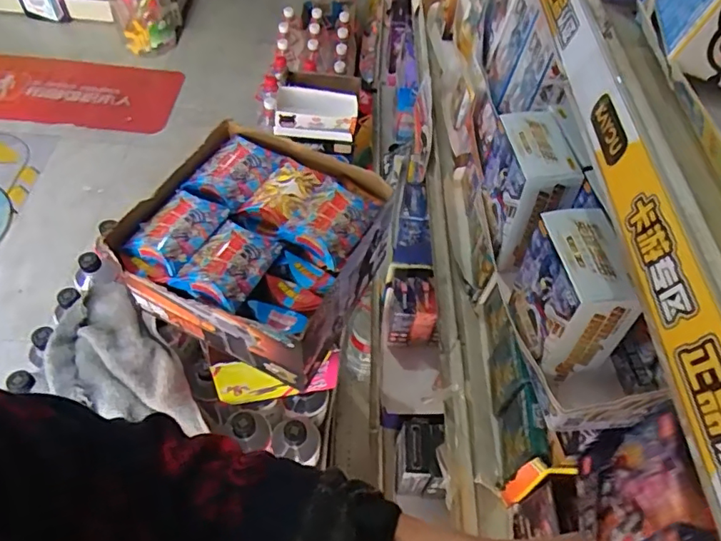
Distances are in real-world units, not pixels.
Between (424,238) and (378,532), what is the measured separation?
59.6 cm

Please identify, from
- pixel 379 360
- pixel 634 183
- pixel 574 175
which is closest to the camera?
pixel 634 183

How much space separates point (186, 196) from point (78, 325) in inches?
11.83

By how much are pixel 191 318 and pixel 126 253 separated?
3.75 inches

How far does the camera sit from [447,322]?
2.132 ft

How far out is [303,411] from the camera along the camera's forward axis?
2.456 feet

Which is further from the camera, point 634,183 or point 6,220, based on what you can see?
point 6,220

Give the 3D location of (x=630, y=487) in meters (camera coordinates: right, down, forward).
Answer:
(0.174, 0.140, 0.343)

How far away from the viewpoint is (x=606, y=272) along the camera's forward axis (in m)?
0.306

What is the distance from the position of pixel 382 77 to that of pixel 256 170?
949mm

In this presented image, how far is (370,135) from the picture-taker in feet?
4.533

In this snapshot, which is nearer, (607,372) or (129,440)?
(129,440)

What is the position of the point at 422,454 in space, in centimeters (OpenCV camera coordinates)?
(8.4, 24.9, 72.3)

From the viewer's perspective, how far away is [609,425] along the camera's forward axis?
354 millimetres

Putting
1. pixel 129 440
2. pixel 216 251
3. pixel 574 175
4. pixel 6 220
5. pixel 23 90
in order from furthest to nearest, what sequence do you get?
pixel 23 90, pixel 6 220, pixel 216 251, pixel 574 175, pixel 129 440

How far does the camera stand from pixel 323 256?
567 millimetres

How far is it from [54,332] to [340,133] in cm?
67.1

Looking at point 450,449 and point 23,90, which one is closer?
point 450,449

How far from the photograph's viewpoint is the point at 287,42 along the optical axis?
5.518ft

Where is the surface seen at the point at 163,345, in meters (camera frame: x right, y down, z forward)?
(-0.273, 0.104, 0.739)

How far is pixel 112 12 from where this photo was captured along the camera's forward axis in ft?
6.961

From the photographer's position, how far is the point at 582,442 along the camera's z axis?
1.317 ft

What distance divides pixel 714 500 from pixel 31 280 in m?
1.677
